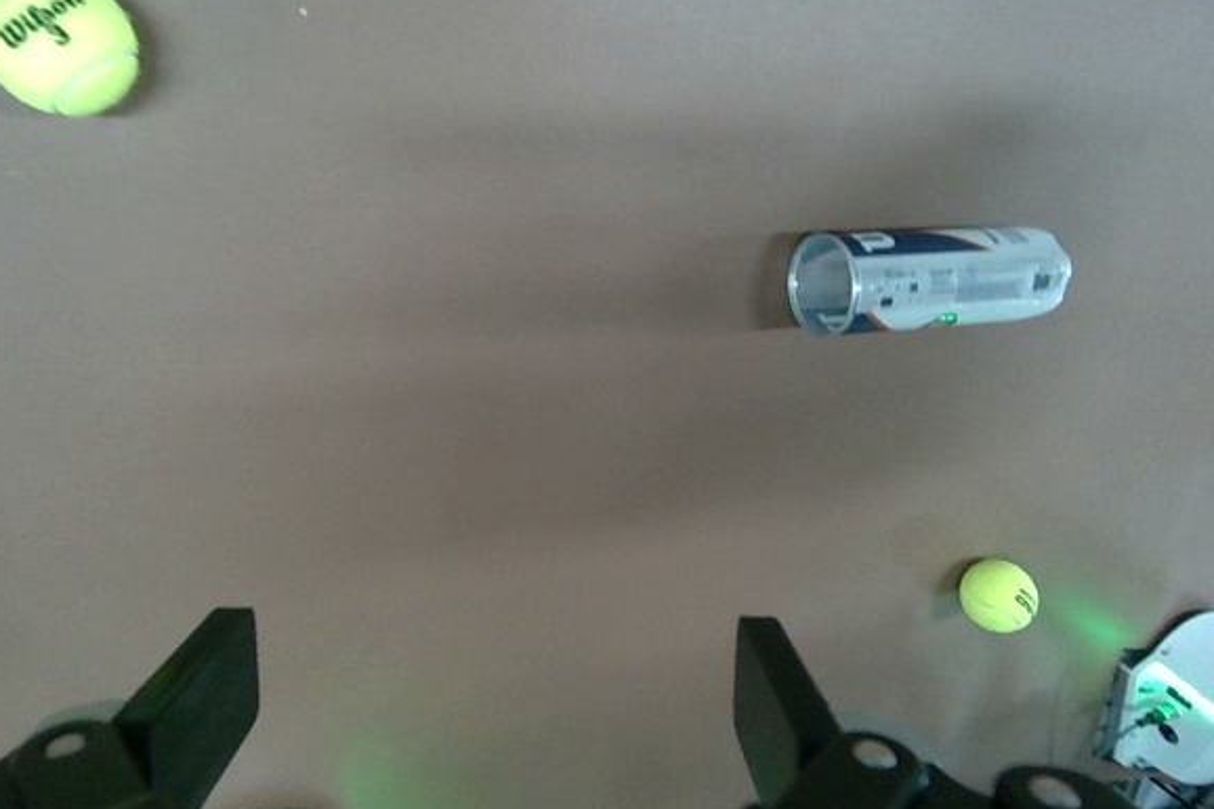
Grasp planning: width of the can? 0.069 m
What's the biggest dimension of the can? 0.215 m
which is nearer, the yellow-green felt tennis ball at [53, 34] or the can The yellow-green felt tennis ball
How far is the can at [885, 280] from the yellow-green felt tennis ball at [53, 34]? 0.512 m
